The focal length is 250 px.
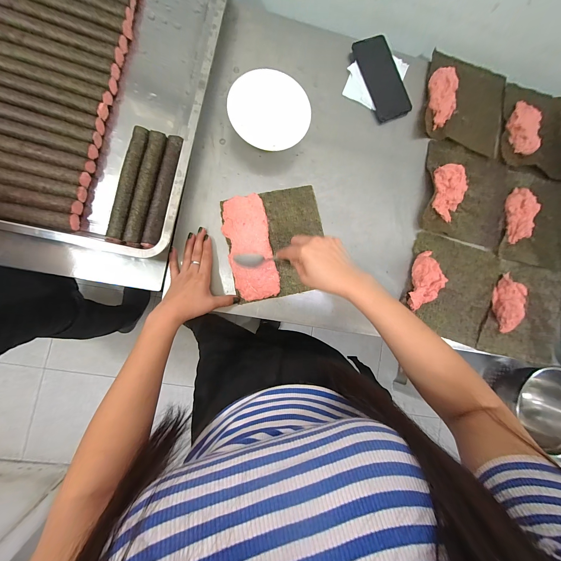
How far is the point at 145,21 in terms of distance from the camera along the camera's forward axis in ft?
1.505

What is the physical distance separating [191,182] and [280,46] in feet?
1.108

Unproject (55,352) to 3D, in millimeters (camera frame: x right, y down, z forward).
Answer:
(-973, 310, 1067)

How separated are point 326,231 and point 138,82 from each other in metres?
0.442

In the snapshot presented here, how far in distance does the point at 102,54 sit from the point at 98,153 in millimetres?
166

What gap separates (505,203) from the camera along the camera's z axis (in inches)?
20.77

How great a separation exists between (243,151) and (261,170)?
0.047 meters

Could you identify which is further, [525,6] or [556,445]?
[556,445]

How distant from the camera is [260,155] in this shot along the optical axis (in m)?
0.478

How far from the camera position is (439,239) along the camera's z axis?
0.509 m

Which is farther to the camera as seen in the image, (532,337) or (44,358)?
(44,358)

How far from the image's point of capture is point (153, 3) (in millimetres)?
463

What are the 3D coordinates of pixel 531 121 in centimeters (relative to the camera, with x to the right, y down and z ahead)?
(53.6, -34.1, 52.7)

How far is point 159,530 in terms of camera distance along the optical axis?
137 mm

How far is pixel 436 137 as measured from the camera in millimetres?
525

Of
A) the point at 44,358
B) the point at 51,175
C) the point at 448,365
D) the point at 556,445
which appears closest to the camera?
the point at 448,365

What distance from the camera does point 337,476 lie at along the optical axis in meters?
0.146

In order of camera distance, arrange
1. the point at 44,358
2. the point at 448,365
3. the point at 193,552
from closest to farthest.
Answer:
1. the point at 193,552
2. the point at 448,365
3. the point at 44,358

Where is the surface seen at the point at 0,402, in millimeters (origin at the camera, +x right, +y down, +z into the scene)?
(-1249, 545, 1099)

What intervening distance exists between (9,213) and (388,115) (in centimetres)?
70.1

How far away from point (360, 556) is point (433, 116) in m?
0.686

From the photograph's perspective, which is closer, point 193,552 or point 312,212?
point 193,552

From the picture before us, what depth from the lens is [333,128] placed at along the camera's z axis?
0.501 m
